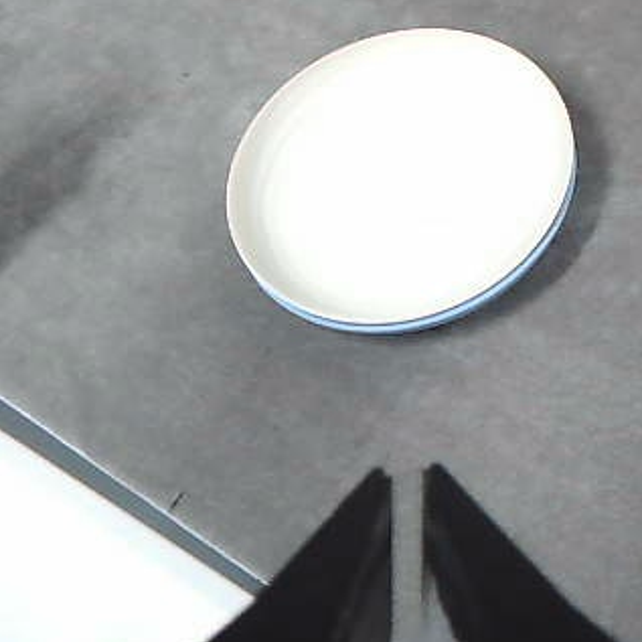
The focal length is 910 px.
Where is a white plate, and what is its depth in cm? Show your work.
Position in the image: (402, 179)
Edge pixels: (243, 260), (562, 101)
Apparent size = √((562 - 243)² + (260 - 101)²) = 356 px
Real size ≈ 19.9 cm
Distance = focal length · real size / apparent size = 910 · 19.9 / 356 = 50.9 cm
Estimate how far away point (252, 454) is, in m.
0.476
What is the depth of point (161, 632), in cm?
43.5
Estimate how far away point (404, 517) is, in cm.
43.7
